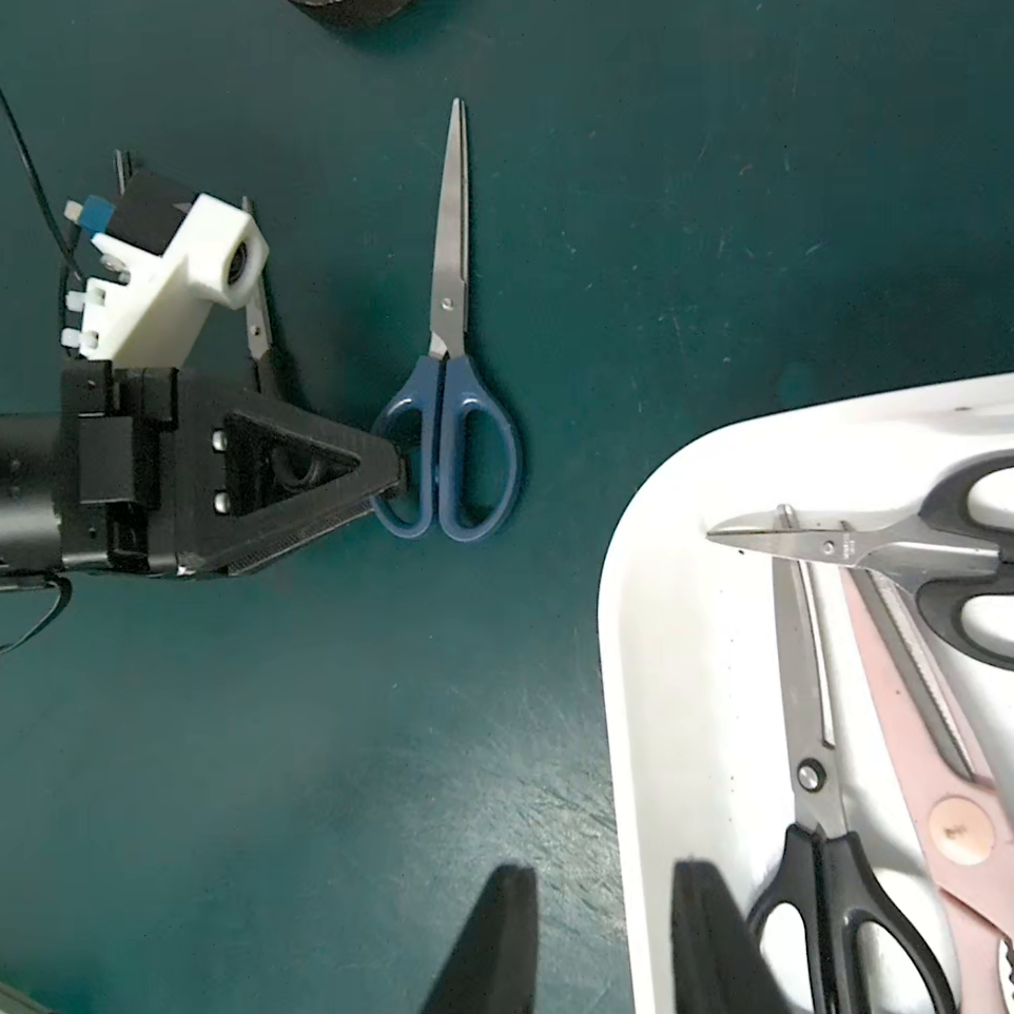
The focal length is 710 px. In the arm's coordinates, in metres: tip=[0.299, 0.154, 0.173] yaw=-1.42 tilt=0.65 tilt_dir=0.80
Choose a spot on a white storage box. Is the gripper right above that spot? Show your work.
White storage box: at (679, 661)
Where the gripper would land: (773, 699)
Gap right in the picture ≈ -0.026 m
Gap up in the picture ≈ 0.012 m
Picture right, in the arm's axes = (cos(yaw), sin(yaw)) = (cos(-1.42), sin(-1.42)) = (0.150, -0.989)
Picture up, in the arm's axes = (-sin(yaw), cos(yaw)) = (0.989, 0.150)
Move = gap right × picture right + gap up × picture up = -0.026 × (0.150, -0.989) + 0.012 × (0.989, 0.150) = (0.008, 0.028) m
Target = tip + move = (0.299, 0.154) + (0.008, 0.028) = (0.307, 0.182) m
Length of the move = √(0.008² + 0.028²) = 0.029 m
Lined up (within 0.02 m)? 0.029 ≥ 0.02, so no
